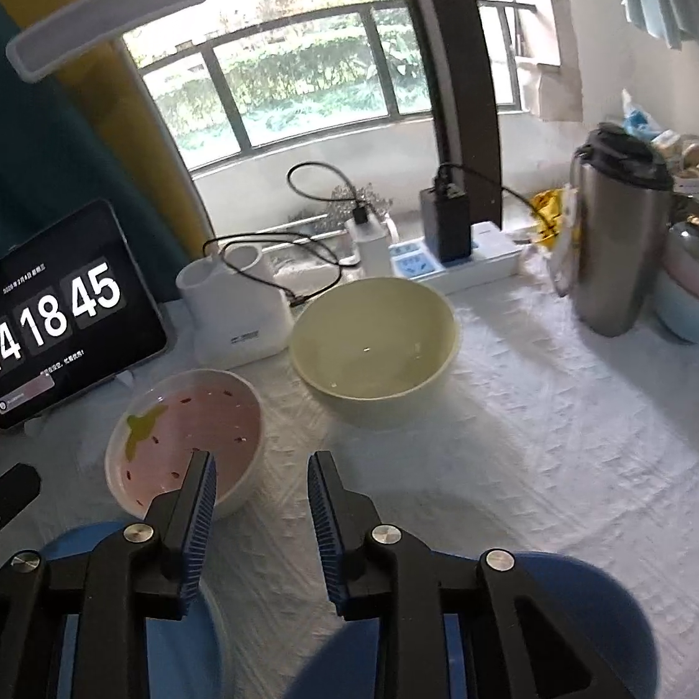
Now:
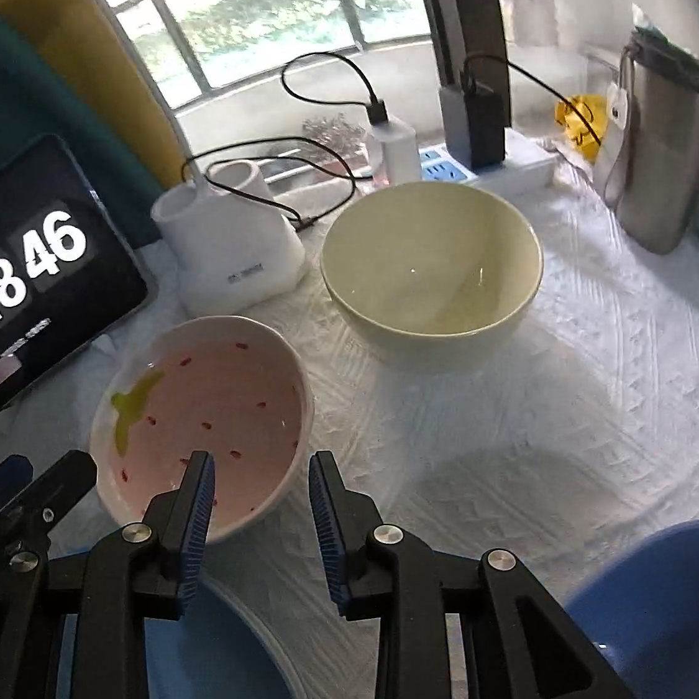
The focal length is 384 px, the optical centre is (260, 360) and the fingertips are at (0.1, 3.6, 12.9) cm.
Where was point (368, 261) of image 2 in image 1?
[331, 339]
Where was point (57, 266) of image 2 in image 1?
[95, 310]
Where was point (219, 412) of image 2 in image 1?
[206, 441]
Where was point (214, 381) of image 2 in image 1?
[205, 417]
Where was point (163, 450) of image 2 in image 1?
[161, 464]
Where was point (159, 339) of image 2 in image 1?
[169, 380]
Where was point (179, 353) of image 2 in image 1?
[182, 393]
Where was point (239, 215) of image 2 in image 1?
[244, 290]
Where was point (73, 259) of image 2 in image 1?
[110, 306]
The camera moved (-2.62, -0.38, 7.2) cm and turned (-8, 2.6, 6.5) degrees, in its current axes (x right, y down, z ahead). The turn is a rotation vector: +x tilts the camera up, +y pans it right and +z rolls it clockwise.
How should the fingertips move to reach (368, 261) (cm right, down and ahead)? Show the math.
Match in image 1: (331, 339)
Lens distortion: small
Corrected for the turn = (331, 339) rotated by (8, -2.6, -6.5) degrees = (308, 278)
Disparity in x = 308 − 368 = -60 px
Pixels from centre = 308 − 260 = 48 px
Depth = (focal length × move right − pixels from centre × move ahead) / disparity = (384 × (-2.62) − 48 × 7.2) / (-60) = (-1006.08 − 345.6) / (-60) = -1351.68 / (-60) = 22.5 cm
Right of the camera ≈ 6.6 cm
Down from the camera ≈ -6.1 cm
From the fingertips = (right, down, depth) − fingertips = (6.6, -6.1, 22.5) − (0.1, 3.6, 12.9) = (6.5, -9.7, 9.6) cm
Between the fingers? no
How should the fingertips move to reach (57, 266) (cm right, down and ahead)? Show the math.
Match in image 1: (95, 310)
Lens distortion: too large to triangulate
Estimated depth ≈ 27.7 cm
Right of the camera ≈ -16.7 cm
Down from the camera ≈ -7.8 cm
From the fingertips = (right, down, depth) − fingertips = (-16.7, -7.8, 27.7) − (0.1, 3.6, 12.9) = (-16.8, -11.4, 14.8) cm
Between the fingers? no
